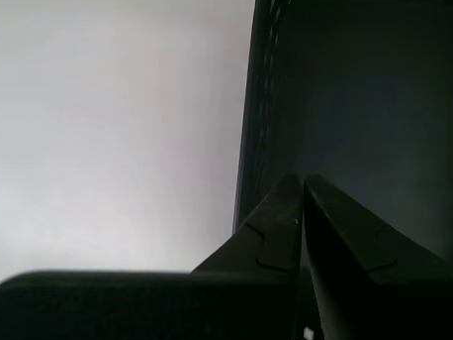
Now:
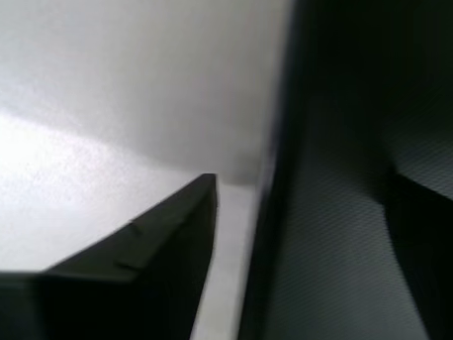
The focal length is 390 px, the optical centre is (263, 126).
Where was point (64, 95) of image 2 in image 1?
[147, 87]
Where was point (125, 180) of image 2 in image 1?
[177, 132]
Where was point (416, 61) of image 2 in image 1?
[321, 55]
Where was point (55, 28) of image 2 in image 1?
[145, 53]
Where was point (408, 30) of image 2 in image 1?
[315, 41]
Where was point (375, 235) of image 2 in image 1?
[313, 150]
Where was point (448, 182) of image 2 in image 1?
[347, 116]
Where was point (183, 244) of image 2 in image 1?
on the gripper
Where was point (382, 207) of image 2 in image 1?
on the gripper
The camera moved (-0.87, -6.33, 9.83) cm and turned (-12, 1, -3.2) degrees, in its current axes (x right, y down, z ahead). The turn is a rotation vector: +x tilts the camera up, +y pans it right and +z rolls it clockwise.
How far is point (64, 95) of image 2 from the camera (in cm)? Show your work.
In image 1: (147, 87)
Lens distortion: small
Corrected for the turn = (147, 87) rotated by (12, -1, 3.2) degrees = (139, -6)
Disparity in y = -6 − 95 = -101 px
Pixels from centre = -6 − 126 = -132 px
Depth = (focal length × move down − pixels from centre × move ahead) / disparity = (390 × (-6.33) − (-132) × 9.83) / (-101) = (-2468.7 − (-1297.56)) / (-101) = -1171.14 / (-101) = 11.6 cm
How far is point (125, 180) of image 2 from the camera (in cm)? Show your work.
In image 1: (177, 132)
Lens distortion: small
Corrected for the turn = (177, 132) rotated by (12, -1, 3.2) degrees = (170, 44)
Disparity in y = 44 − 180 = -136 px
Pixels from centre = 44 − 126 = -82 px
Depth = (focal length × move down − pixels from centre × move ahead) / disparity = (390 × (-6.33) − (-82) × 9.83) / (-136) = (-2468.7 − (-806.06)) / (-136) = -1662.64 / (-136) = 12.2 cm
